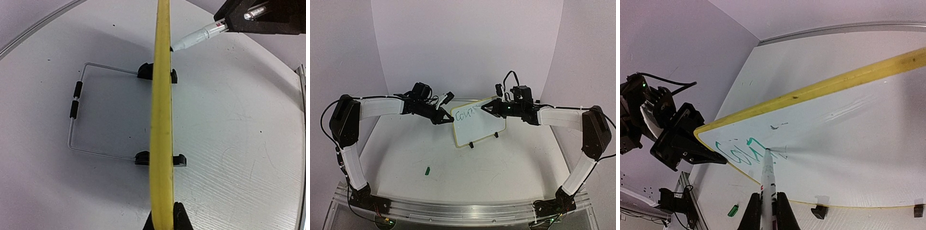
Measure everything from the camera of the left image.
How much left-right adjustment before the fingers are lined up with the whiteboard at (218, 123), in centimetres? right 8.9cm
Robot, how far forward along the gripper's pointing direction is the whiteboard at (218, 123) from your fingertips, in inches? 9.3in
